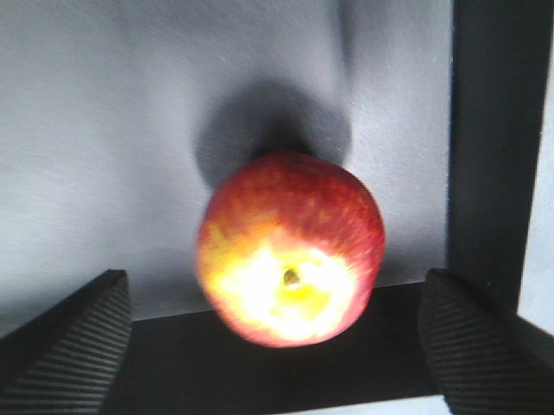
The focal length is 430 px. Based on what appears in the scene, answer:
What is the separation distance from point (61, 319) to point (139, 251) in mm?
154

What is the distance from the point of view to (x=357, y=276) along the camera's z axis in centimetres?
15.2

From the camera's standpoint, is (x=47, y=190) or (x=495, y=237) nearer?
(x=495, y=237)

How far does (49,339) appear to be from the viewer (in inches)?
3.23

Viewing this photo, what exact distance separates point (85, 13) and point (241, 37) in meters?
0.065

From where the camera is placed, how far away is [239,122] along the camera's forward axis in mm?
204

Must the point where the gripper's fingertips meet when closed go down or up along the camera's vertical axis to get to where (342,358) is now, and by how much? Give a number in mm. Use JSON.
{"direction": "down", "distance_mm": 50}

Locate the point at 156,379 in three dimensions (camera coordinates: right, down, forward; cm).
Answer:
(-5.6, 9.1, 21.4)

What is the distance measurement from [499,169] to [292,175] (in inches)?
3.62

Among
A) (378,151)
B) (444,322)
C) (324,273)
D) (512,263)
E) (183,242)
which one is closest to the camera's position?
(444,322)

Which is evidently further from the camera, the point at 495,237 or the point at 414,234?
the point at 414,234

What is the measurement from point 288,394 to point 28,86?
0.601ft

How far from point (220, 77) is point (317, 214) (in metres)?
0.086

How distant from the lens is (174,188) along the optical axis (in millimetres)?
221

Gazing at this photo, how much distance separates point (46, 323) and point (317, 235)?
0.084 m

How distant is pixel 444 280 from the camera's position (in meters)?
0.110

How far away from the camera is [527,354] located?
0.077 metres

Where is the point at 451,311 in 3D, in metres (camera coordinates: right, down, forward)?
(0.043, 0.028, 0.104)

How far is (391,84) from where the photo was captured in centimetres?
19.4

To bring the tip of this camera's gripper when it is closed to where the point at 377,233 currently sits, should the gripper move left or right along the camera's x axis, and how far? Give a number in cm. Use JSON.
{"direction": "right", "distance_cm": 3.8}

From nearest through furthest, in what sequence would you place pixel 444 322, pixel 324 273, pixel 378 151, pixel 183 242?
1. pixel 444 322
2. pixel 324 273
3. pixel 378 151
4. pixel 183 242

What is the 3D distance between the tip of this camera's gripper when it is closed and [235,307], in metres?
0.038

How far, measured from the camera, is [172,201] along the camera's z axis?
0.225m

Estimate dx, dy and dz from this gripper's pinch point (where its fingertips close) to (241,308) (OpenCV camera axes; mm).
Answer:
(-11, 10, 34)

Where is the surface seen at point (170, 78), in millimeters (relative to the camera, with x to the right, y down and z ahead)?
(-45, -53, 195)

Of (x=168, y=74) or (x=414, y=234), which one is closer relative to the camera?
(x=168, y=74)

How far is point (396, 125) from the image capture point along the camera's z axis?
0.203m
